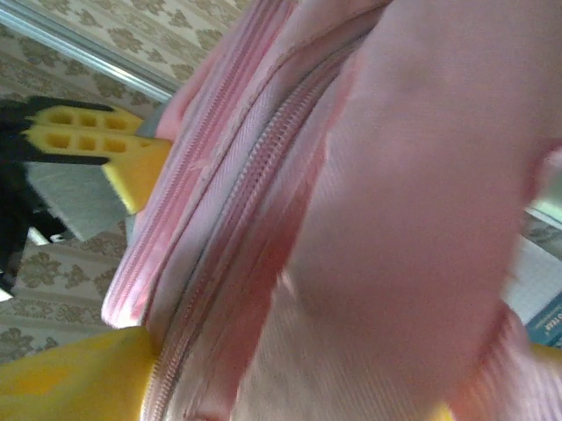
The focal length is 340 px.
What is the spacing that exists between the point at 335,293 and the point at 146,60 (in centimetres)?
83.4

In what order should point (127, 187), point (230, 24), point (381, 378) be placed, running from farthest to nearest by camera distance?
1. point (230, 24)
2. point (127, 187)
3. point (381, 378)

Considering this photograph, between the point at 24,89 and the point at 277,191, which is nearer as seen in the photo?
the point at 277,191

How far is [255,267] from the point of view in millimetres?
88

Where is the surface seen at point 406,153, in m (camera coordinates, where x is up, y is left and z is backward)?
(0.013, -0.027, -0.077)

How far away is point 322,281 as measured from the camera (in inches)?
2.87

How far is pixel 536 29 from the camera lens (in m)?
0.081

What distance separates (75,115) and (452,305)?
0.612ft

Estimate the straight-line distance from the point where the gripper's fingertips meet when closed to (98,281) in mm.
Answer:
735

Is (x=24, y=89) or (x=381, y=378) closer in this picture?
(x=381, y=378)

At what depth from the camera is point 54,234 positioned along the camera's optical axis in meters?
0.183

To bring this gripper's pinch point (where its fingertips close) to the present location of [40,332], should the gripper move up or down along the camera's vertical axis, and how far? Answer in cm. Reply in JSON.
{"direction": "down", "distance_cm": 19.6}

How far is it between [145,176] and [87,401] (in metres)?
0.127

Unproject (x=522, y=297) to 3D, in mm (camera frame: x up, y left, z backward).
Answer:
(-66, -179, -254)

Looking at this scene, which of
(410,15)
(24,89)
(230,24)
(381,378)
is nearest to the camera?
(381,378)

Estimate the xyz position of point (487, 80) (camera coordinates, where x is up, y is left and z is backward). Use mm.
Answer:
(31, -48, -80)

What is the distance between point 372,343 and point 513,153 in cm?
5.2

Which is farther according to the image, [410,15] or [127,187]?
[127,187]

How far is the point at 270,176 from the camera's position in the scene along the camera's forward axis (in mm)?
86

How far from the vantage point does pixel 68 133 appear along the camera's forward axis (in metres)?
0.160

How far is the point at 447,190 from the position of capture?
74mm

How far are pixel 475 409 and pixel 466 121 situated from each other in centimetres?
6.1

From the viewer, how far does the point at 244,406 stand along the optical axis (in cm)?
7.3

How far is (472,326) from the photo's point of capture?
0.222 feet

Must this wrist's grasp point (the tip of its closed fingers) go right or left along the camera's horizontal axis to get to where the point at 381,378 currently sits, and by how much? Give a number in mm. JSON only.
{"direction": "right", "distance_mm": 18}

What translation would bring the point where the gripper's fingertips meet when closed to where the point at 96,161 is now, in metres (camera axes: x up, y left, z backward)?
(0.057, 0.086, -0.060)

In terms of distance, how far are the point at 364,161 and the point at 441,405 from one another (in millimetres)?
53
